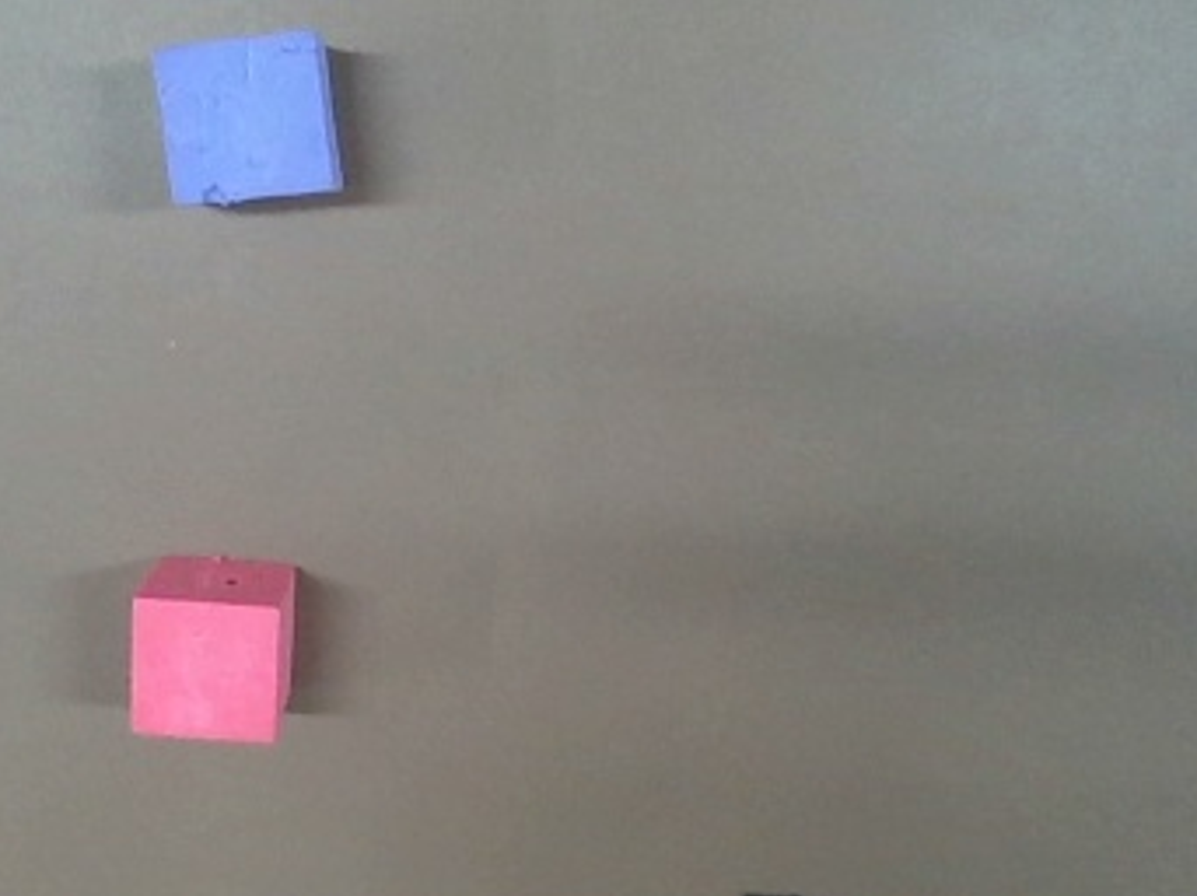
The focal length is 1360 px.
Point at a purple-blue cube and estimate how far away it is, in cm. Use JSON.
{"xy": [246, 103], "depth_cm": 50.4}
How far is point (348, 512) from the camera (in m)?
0.59
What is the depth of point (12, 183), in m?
0.57
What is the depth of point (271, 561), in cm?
59.8
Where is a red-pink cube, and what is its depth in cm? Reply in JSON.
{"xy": [215, 621], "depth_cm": 54.5}
